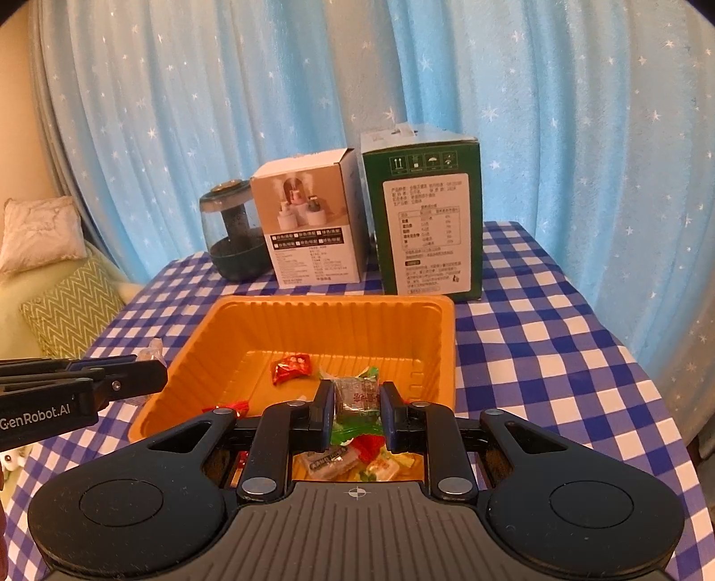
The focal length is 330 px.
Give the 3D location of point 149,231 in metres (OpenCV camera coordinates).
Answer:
(-0.777, -0.292, 1.052)

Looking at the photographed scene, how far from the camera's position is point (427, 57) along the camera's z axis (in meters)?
0.519

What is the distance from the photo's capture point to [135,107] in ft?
2.287

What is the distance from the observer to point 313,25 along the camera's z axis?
0.538m

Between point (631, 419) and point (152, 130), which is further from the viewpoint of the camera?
point (152, 130)

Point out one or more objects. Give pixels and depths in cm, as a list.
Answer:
- green-wrapped snack [358, 393]: 13.3 cm
- orange tray [447, 358]: 26.1 cm

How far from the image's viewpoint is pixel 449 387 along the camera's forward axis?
238mm

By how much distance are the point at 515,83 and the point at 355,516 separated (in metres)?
0.647

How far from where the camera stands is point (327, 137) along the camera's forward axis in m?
0.712

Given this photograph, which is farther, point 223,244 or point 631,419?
point 223,244

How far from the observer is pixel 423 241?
1.220 feet

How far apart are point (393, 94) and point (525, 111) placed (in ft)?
0.793

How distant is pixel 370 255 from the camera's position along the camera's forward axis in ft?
1.799

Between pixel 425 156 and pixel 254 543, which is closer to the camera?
pixel 254 543

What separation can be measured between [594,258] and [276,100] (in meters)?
0.795

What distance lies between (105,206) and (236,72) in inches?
33.86

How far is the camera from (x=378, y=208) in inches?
13.80

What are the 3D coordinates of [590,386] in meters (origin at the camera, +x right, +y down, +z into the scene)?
(0.235, 0.079, 0.272)
